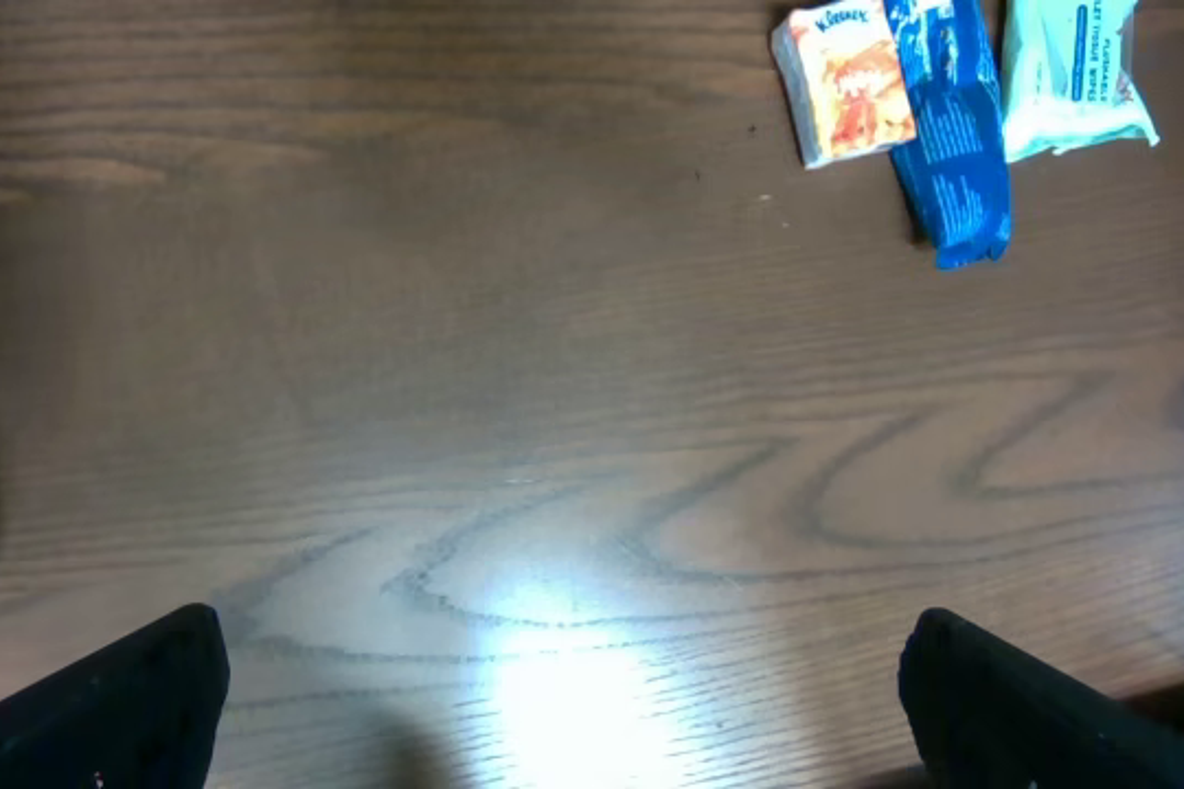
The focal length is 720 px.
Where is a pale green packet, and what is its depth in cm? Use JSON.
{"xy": [1073, 106], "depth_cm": 37.2}
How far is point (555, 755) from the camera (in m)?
0.366
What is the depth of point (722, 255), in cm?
36.8
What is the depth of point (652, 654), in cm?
37.1
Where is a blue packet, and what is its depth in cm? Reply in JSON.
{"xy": [952, 167], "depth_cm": 35.3}
